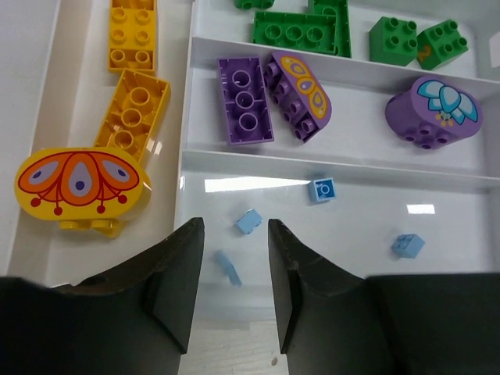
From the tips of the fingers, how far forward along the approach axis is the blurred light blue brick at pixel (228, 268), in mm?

13 mm

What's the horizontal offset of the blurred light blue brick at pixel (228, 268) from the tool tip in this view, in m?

left by 0.010 m

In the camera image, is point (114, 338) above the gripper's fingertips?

no

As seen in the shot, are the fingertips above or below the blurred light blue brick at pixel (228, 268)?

above

